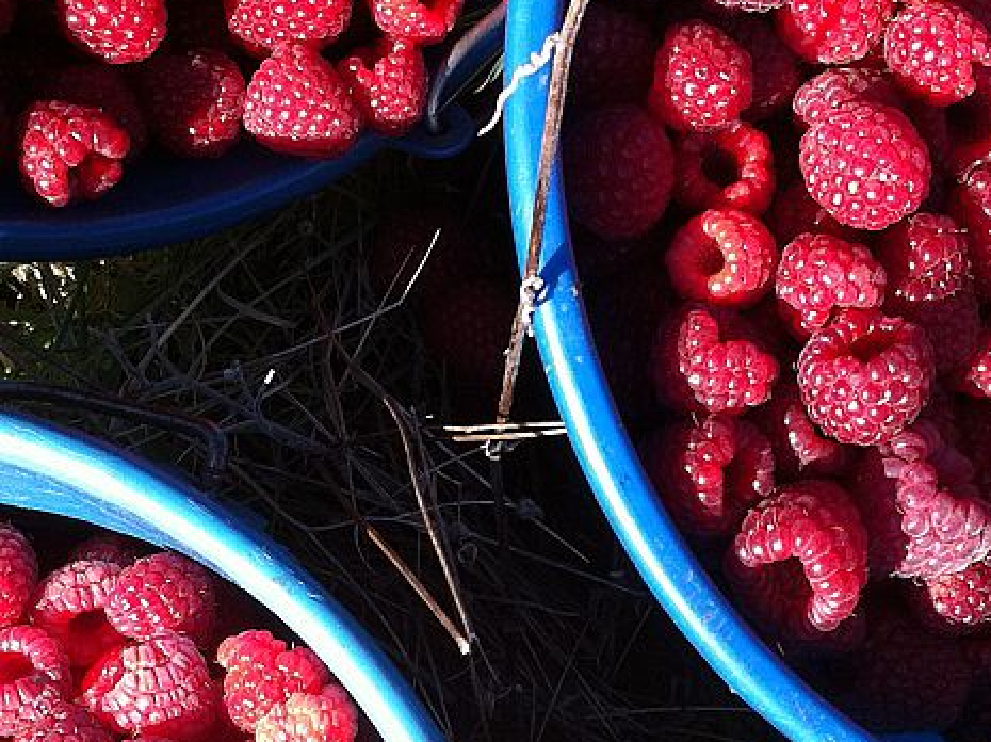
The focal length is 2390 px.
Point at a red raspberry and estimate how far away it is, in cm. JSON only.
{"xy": [802, 559], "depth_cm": 33.4}
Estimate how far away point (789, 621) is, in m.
0.35
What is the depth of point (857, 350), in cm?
33.9
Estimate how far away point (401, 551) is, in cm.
41.2
